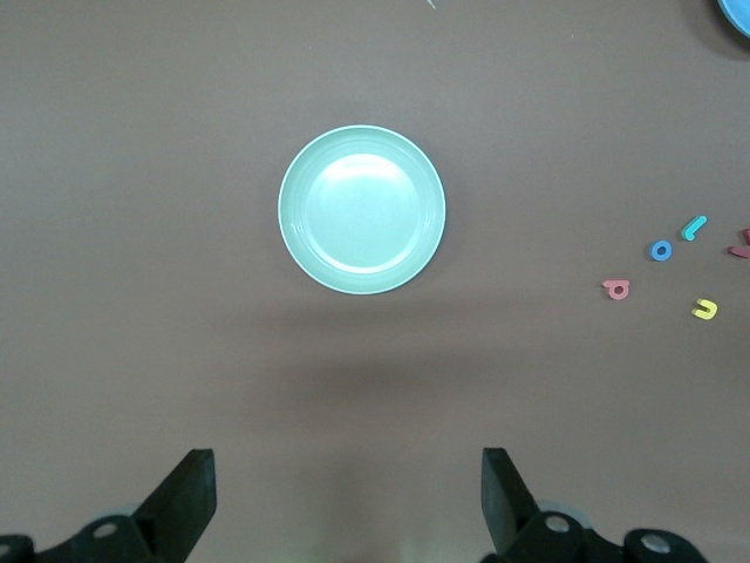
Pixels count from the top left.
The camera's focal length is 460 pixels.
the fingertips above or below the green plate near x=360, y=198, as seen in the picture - Below
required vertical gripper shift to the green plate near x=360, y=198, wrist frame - Up 134 mm
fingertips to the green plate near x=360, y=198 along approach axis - 400 mm
